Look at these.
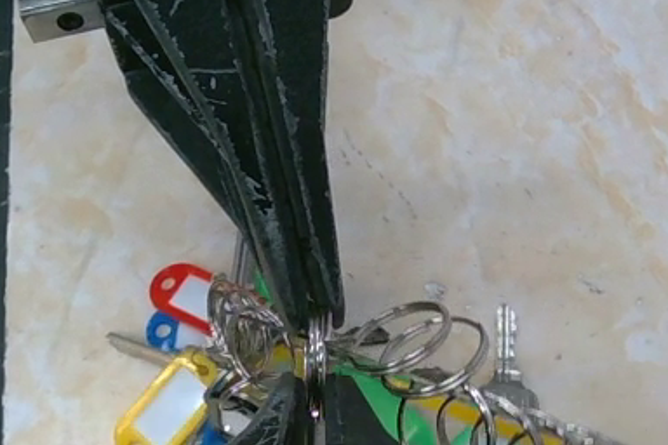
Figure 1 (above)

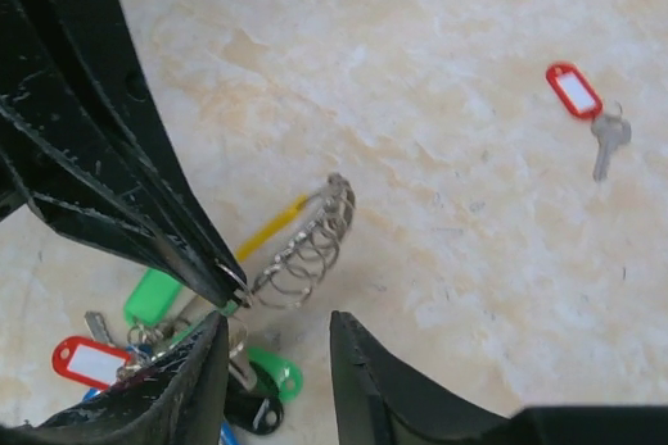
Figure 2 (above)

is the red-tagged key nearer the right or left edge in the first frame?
left
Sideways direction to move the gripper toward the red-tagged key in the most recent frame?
right
